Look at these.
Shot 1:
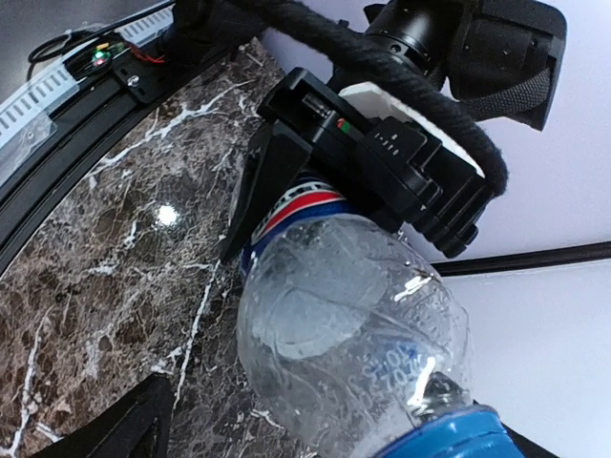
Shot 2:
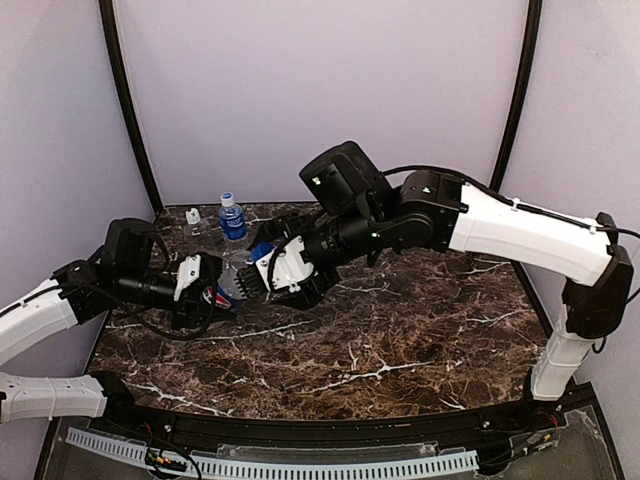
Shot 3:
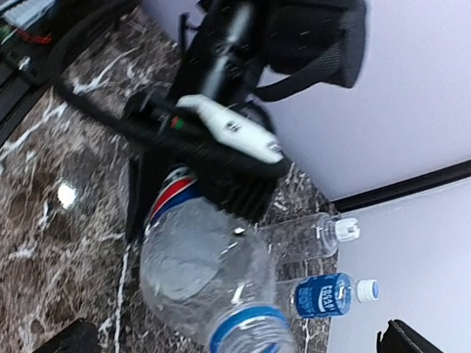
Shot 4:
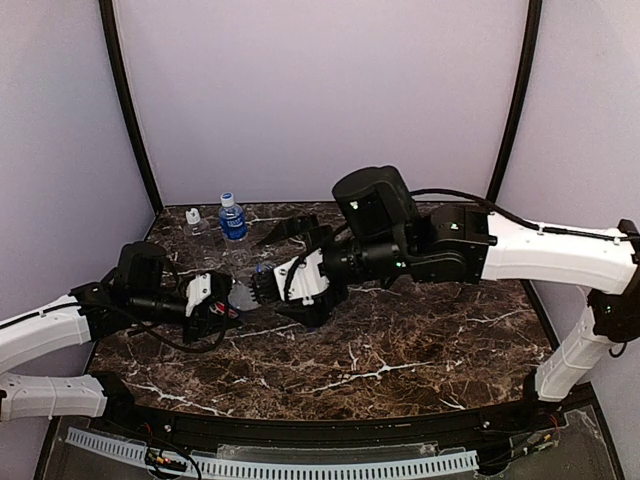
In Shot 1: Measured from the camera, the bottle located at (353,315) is seven centimetres away.
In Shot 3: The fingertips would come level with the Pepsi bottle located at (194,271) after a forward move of four centimetres.
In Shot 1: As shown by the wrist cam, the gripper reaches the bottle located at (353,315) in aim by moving up.
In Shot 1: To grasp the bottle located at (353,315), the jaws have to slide right.
